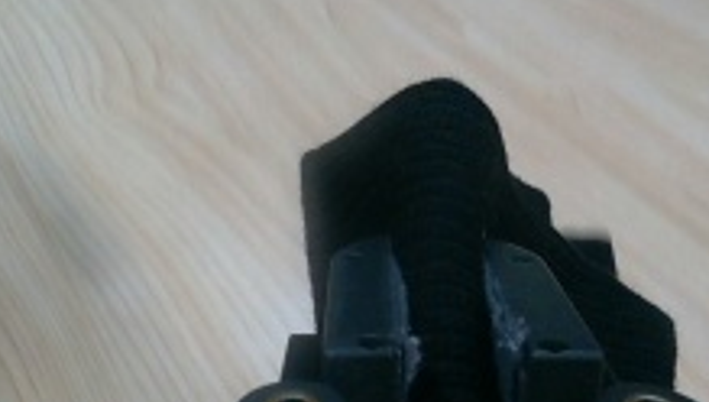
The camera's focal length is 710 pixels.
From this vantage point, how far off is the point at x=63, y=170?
0.305 m.
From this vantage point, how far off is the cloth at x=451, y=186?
0.086 m.
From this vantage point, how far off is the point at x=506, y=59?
0.372 m.
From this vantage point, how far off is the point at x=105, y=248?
0.275 m.
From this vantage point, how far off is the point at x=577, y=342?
0.073 m.
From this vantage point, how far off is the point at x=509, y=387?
0.074 m.
